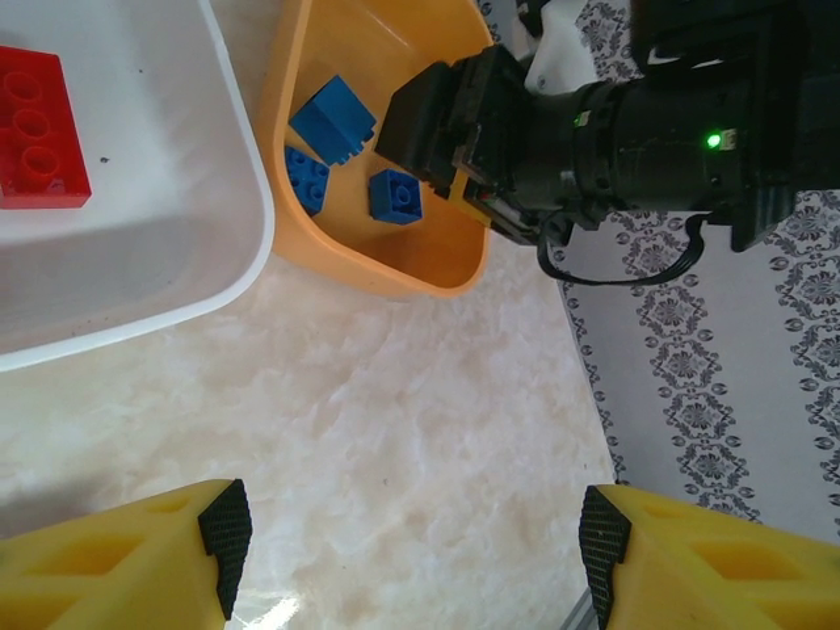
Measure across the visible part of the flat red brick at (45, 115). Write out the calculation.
True size ≈ 6.7 cm
Edges: (45, 53), (45, 208)
Apparent size = 208 - 53 = 155 px
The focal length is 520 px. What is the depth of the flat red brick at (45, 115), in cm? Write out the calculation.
Distance from the camera = focal length · true size / apparent size = 520 · 6.7 / 155 = 22.5 cm
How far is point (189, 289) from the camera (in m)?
0.254
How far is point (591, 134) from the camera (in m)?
0.216
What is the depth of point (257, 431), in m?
0.290
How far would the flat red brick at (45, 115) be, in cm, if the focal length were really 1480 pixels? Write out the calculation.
Distance from the camera = focal length · true size / apparent size = 1480 · 6.7 / 155 = 64.0 cm
